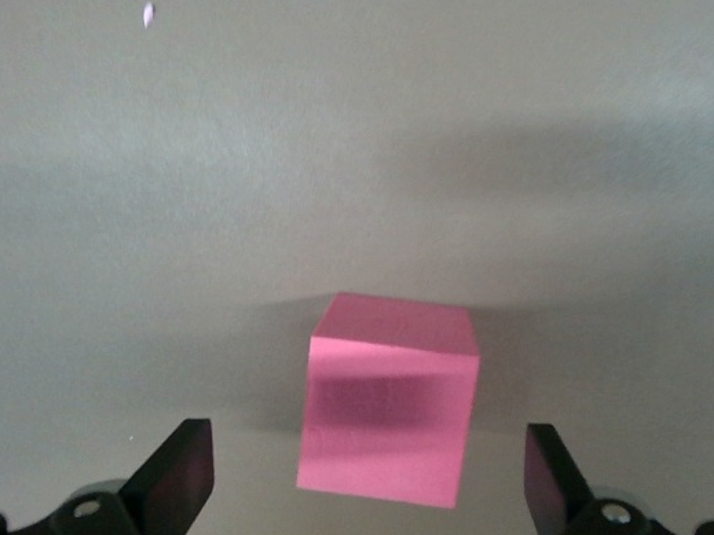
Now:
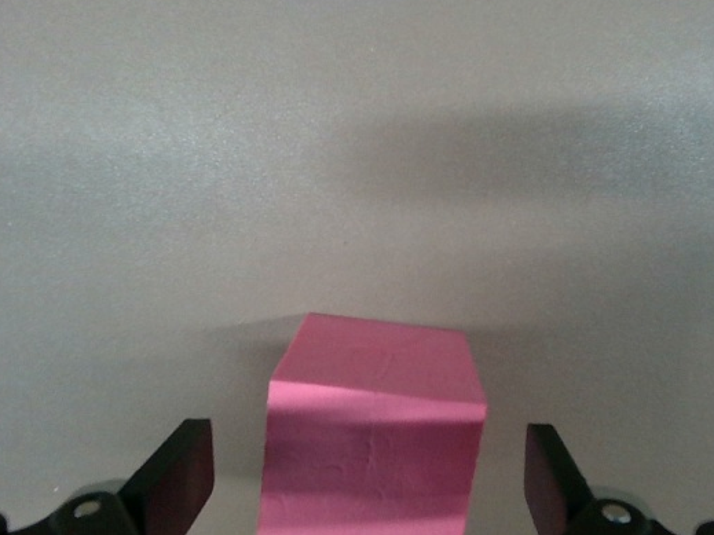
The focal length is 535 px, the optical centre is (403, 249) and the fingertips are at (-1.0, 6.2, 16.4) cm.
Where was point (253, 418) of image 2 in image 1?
[292, 378]
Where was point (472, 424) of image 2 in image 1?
[469, 373]
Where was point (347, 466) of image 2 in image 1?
[371, 405]
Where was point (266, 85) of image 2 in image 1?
[304, 105]
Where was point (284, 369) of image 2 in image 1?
[320, 330]
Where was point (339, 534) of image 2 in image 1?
[364, 460]
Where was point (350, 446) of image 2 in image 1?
[373, 389]
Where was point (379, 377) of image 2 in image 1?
[395, 337]
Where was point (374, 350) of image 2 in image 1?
[392, 319]
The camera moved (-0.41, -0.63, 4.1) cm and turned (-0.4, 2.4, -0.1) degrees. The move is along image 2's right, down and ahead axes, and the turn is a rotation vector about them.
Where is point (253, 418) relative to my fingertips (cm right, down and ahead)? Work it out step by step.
Match in image 1: (292, 378)
Lens distortion: small
Without the rotation = (292, 378) rotated by (0.4, -2.4, 0.1) degrees = (268, 375)
Parallax in y = 375 − 418 = -43 px
Pixels from centre = 375 − 249 = 126 px
Depth = (focal length × move down − pixels from centre × move ahead) ÷ parallax = (535 × (-0.63) − 126 × 4.1) ÷ (-43) = (-337.05 − 516.6) ÷ (-43) = -853.65 ÷ (-43) = 19.9 cm
Right of the camera = (x − centre x) × depth ÷ focal length = (253 − 403) × 19.9 ÷ 535 = -5.6 cm
Down from the camera = (y − centre y) × depth ÷ focal length = (418 − 249) × 19.9 ÷ 535 = 6.3 cm
Offset = (right, down, depth) − fingertips = (-5.6, 6.3, 19.9) − (-1.0, 6.2, 16.4) = (-4.6, 0.1, 3.5) cm
Between the fingers? no
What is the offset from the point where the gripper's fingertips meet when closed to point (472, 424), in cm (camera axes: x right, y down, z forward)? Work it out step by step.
Match in image 1: (469, 373)
Lens distortion: small
Without the rotation = (469, 373) rotated by (0.4, -2.4, 0.1) degrees = (446, 369)
Parallax in y = 369 − 424 = -55 px
Pixels from centre = 369 − 249 = 120 px
Depth = (focal length × move down − pixels from centre × move ahead) ÷ parallax = (535 × (-0.63) − 120 × 4.1) ÷ (-55) = (-337.05 − 492) ÷ (-55) = -829.05 ÷ (-55) = 15.1 cm
Right of the camera = (x − centre x) × depth ÷ focal length = (472 − 403) × 15.1 ÷ 535 = 1.9 cm
Down from the camera = (y − centre y) × depth ÷ focal length = (424 − 249) × 15.1 ÷ 535 = 4.9 cm
Offset = (right, down, depth) − fingertips = (1.9, 4.9, 15.1) − (-1.0, 6.2, 16.4) = (2.9, -1.3, -1.3) cm
Between the fingers? maybe
